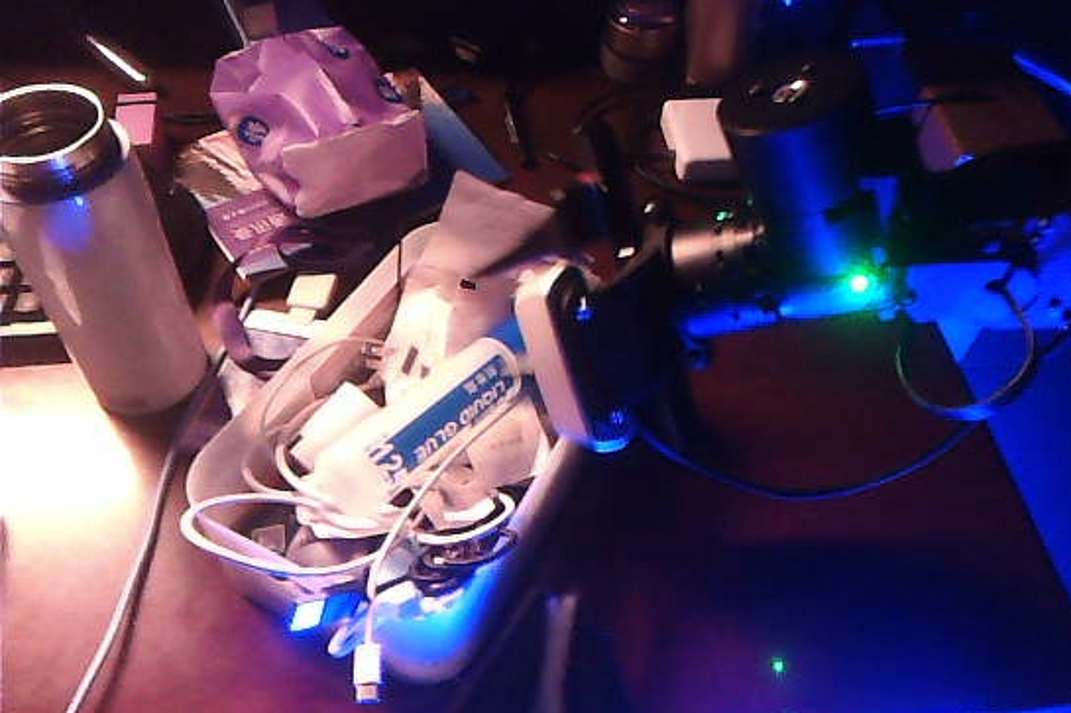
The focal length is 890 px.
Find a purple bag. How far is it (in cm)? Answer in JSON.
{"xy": [325, 130], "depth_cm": 59.6}
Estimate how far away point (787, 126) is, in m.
0.34
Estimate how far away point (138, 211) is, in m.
0.45
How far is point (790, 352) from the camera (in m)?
0.63
